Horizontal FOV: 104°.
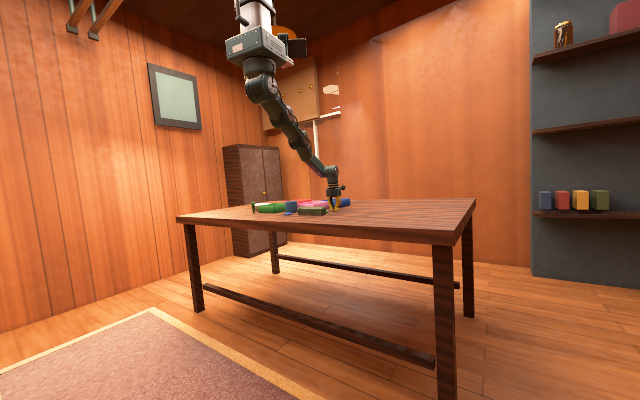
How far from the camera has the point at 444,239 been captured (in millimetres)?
846

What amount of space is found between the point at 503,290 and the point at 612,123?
136.4 centimetres

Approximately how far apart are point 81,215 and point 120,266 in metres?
0.594

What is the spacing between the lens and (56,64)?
215.2 centimetres

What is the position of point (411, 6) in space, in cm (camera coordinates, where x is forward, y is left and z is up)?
(267.4, -97.3, 205.8)

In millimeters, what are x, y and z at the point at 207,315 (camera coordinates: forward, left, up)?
(1938, 867, -890)

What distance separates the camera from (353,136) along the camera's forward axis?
127.28 inches

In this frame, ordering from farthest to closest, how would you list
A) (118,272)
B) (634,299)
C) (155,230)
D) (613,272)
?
(155,230) > (118,272) > (613,272) > (634,299)

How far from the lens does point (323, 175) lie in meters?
1.480

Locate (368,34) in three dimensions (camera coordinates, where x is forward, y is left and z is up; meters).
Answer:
(2.972, -0.573, 1.956)

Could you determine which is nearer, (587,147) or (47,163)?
(587,147)

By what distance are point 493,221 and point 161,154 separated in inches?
140.60

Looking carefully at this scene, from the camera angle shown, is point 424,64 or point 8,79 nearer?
point 8,79

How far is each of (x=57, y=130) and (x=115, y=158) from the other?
0.440 metres

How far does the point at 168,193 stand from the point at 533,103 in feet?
11.911

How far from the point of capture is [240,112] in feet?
12.101

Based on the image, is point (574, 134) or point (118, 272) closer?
point (574, 134)

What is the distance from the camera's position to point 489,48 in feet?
7.672

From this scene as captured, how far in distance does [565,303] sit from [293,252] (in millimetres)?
2680

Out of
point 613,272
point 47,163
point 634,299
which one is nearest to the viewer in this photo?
point 634,299

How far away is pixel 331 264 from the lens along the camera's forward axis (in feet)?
7.357

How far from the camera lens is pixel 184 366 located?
4.484ft

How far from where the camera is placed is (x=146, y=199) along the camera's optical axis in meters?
2.689
